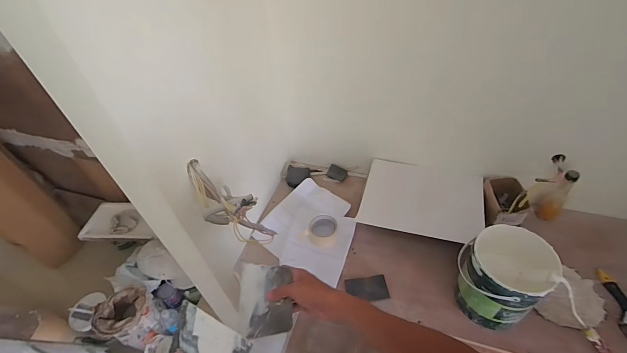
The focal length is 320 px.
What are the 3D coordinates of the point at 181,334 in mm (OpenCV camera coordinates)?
(-190, 227, 453)

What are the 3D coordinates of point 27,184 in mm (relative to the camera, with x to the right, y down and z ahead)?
(-1490, 40, 1643)

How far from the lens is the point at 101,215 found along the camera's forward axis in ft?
5.880

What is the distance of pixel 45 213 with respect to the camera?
171.6 cm

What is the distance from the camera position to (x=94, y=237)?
179.6cm

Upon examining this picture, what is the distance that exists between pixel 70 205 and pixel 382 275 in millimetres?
2226

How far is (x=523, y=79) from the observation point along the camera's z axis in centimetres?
102.4

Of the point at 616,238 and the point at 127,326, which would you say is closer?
the point at 616,238

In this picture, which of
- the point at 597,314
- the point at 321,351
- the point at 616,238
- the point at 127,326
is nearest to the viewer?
the point at 597,314

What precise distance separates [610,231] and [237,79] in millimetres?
1275

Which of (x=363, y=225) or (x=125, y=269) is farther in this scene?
(x=125, y=269)

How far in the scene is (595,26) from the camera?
0.691 metres

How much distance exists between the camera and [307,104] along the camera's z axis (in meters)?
1.141

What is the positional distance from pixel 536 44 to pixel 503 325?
2.528 feet

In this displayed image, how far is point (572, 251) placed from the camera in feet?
3.256

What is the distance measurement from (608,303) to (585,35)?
66.8 centimetres

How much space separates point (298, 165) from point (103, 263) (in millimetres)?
1406

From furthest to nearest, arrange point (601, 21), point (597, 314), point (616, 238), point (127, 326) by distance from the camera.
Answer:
point (127, 326) > point (616, 238) > point (597, 314) > point (601, 21)

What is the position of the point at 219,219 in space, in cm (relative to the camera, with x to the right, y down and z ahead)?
(-21.4, 9.8, 72.1)

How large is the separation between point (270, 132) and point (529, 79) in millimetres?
868

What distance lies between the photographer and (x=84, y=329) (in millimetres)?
1438

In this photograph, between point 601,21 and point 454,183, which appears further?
point 454,183

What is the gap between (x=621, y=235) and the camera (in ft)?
3.305
